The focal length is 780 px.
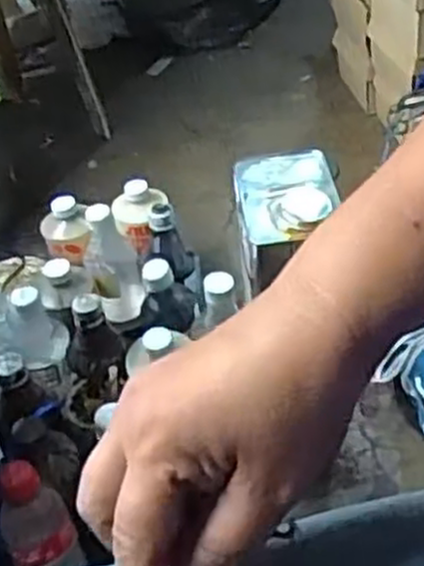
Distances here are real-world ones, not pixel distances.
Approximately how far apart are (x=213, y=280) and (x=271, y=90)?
0.75 metres

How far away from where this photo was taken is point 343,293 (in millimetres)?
281

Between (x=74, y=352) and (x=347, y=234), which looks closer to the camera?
(x=347, y=234)

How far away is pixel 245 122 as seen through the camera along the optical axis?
136.2cm

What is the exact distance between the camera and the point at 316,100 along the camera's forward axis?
1406mm

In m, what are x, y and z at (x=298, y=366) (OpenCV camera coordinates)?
(0.030, 0.029, 0.277)

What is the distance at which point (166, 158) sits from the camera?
1.31 metres

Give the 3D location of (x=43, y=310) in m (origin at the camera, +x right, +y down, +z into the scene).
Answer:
(-0.190, 0.030, 0.891)

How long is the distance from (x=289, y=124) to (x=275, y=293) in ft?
3.54

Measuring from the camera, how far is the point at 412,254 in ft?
0.94

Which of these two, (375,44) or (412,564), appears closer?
(412,564)

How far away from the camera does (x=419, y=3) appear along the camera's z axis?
1.02 m

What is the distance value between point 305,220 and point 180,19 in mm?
893

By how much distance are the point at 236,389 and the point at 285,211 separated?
559 mm

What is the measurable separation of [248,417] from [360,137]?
3.511ft

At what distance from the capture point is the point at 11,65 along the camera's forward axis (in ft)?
4.64

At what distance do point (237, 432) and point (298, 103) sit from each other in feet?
3.97

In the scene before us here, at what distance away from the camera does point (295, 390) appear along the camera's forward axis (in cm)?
27.6

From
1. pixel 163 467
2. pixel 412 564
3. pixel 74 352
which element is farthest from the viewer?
pixel 74 352

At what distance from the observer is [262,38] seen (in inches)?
61.61

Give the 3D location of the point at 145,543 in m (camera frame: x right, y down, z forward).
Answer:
(-0.022, 0.086, 0.274)

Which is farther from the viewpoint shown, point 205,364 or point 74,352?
point 74,352

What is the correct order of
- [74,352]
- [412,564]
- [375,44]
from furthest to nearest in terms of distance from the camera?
[375,44]
[74,352]
[412,564]
